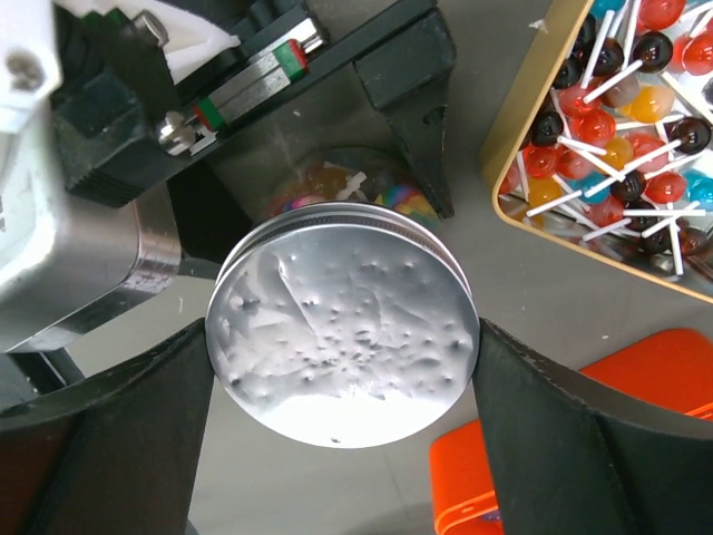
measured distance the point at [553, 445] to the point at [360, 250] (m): 0.065
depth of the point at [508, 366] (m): 0.104
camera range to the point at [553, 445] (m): 0.076
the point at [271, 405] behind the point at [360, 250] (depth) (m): 0.021
